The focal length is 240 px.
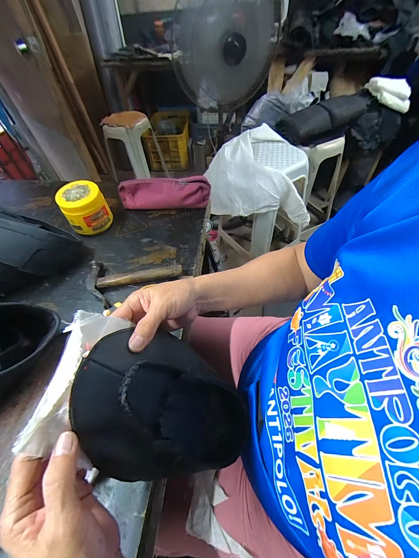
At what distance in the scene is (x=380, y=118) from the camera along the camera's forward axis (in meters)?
1.178

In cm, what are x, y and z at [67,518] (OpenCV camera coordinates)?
(-9.7, 16.4, 16.2)

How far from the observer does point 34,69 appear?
1063mm

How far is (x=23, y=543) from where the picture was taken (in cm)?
16.2

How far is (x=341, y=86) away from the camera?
1408mm

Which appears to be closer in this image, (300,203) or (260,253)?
(300,203)

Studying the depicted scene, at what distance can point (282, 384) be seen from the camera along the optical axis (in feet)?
0.830

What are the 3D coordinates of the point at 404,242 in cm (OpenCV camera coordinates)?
(14.6, -2.7, 17.7)

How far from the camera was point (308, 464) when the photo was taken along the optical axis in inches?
7.84

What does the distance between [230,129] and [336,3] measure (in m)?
0.762

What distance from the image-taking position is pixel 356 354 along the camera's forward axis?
0.194m

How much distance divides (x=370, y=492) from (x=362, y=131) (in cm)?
152.7

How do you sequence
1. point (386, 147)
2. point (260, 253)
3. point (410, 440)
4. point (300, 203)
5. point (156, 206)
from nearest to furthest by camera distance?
point (410, 440) < point (156, 206) < point (300, 203) < point (260, 253) < point (386, 147)

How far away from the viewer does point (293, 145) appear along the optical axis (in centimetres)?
100.3

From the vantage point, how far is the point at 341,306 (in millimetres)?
218

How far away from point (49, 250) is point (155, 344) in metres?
0.323

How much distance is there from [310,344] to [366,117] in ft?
4.722

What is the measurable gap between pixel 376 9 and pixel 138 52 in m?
1.354

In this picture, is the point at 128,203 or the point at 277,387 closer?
the point at 277,387

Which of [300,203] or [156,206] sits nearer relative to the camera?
[156,206]

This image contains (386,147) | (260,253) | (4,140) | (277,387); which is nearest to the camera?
(277,387)

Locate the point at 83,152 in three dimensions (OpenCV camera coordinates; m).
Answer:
(-0.695, -0.702, 1.308)

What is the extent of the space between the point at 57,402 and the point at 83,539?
0.304 feet
